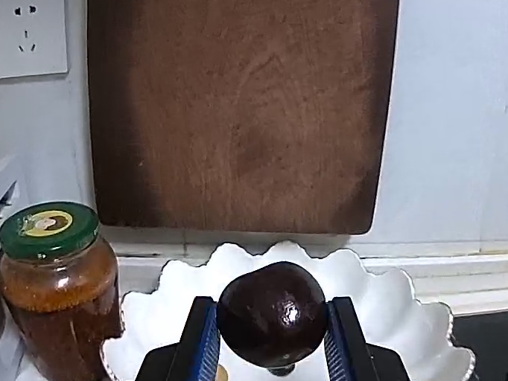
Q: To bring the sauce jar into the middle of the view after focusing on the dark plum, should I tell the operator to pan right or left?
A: left
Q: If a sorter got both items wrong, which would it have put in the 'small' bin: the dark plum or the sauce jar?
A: the sauce jar
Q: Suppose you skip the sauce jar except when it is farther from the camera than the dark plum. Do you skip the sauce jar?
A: no
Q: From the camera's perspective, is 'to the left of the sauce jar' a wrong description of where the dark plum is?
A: yes
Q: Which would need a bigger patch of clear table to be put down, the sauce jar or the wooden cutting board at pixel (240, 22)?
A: the wooden cutting board
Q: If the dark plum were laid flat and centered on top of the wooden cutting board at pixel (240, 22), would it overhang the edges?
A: no
